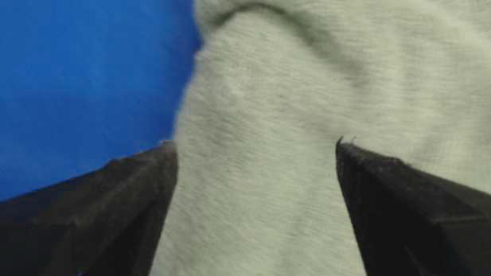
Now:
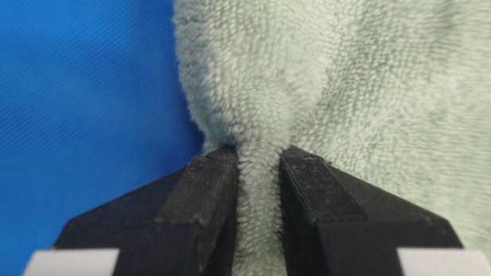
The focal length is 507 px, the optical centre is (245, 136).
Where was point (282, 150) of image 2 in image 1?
moved
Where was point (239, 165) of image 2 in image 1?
moved
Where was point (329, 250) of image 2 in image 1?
on the gripper
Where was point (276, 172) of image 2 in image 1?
moved
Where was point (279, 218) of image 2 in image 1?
moved
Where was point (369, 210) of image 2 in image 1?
on the gripper
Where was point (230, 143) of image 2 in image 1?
moved
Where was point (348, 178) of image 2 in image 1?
on the gripper
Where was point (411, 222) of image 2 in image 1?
on the gripper
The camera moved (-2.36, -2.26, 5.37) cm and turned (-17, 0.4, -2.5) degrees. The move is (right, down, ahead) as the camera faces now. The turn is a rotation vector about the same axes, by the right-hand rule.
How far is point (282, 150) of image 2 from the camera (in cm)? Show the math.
In image 1: it moved, so can't triangulate
Depth: about 13.3 cm
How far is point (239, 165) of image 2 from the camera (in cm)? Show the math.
In image 1: it moved, so can't triangulate
Depth: about 13.0 cm
